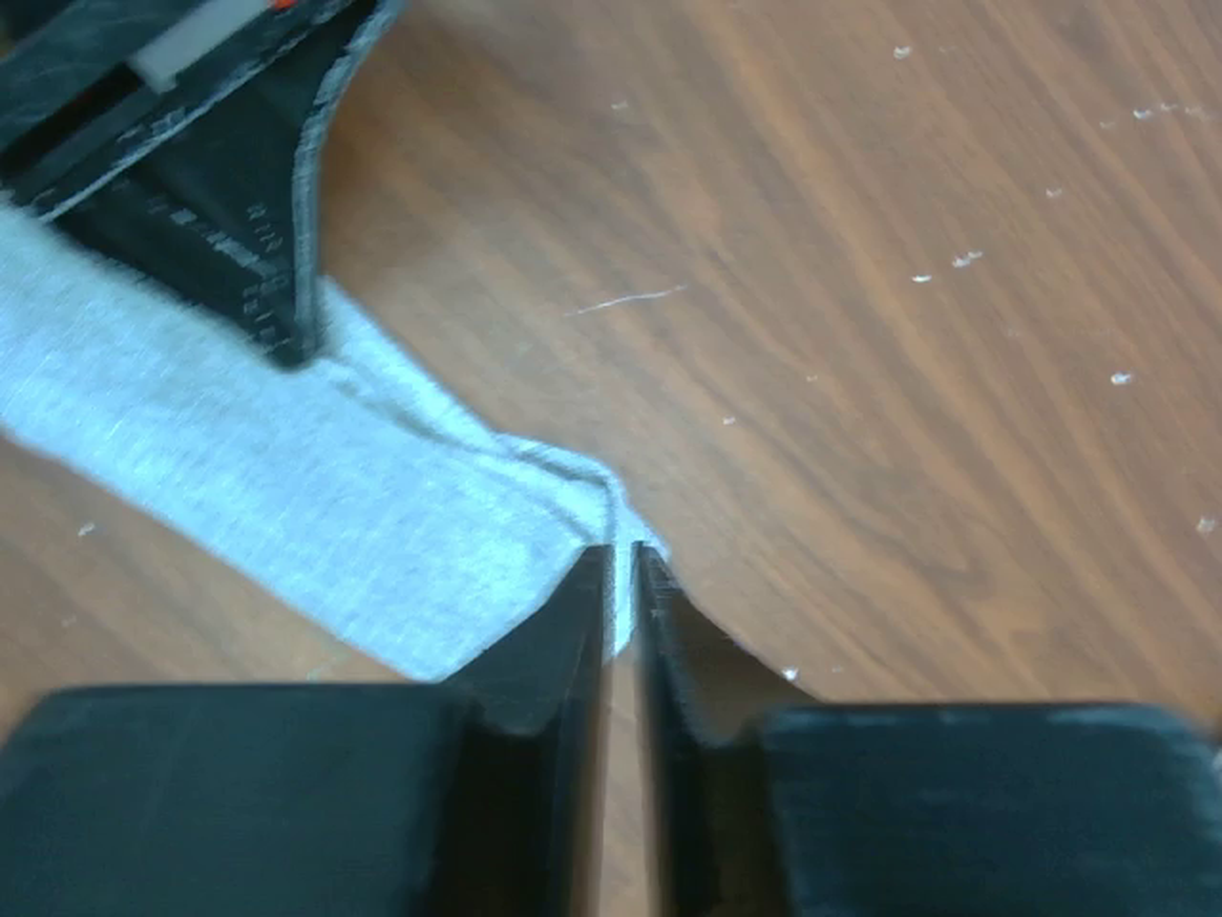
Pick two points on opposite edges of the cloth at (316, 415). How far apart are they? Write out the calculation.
Actual size ≈ 9.0 cm
Endpoints: (228, 562), (373, 324)
Size in pixels = √((373 − 228)² + (562 − 324)²) = 279 px
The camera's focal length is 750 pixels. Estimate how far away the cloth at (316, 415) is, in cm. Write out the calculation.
Distance from the camera = focal length × actual size ÷ size in pixels = 750 × 9.0 ÷ 279 = 24.2 cm
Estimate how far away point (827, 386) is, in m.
0.292
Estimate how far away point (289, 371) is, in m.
0.237
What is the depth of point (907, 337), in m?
0.298
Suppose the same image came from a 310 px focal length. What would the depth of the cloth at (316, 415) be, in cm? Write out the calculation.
Distance from the camera = focal length × actual size ÷ size in pixels = 310 × 9.0 ÷ 279 = 10.0 cm
